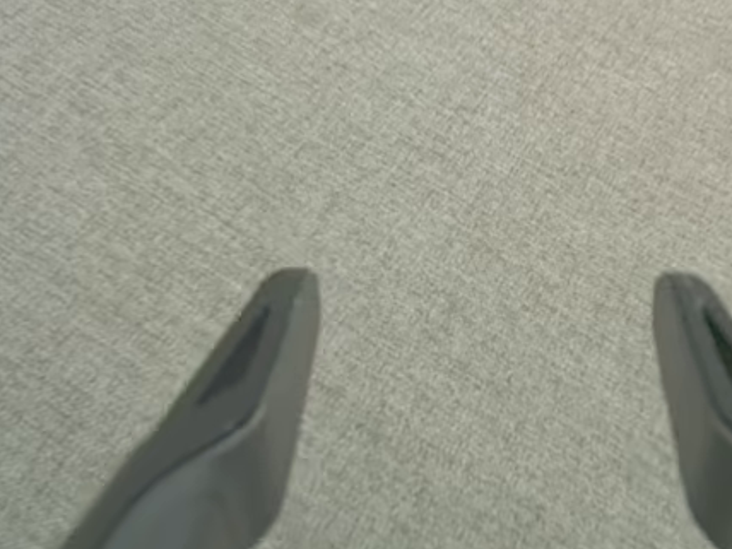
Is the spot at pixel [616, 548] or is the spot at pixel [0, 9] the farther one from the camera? My answer is the spot at pixel [0, 9].
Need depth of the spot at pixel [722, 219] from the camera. The depth is 20.8 cm.
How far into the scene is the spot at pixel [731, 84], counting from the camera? The depth is 24.3 cm.
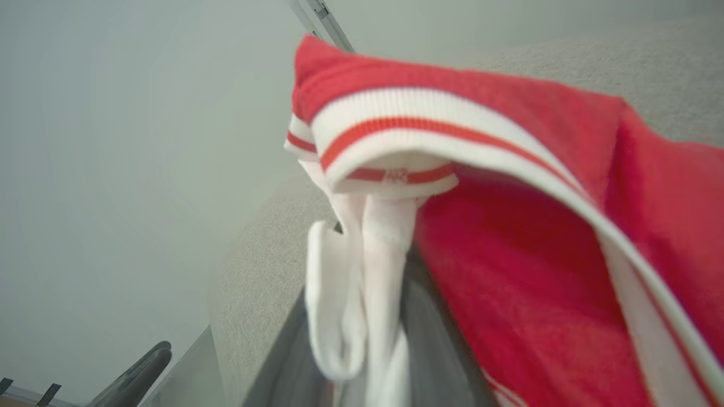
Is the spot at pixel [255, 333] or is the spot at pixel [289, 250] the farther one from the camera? My answer is the spot at pixel [289, 250].
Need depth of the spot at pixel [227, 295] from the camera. The depth is 35.5 cm.
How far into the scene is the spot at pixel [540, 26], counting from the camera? The depth is 48.6 cm.
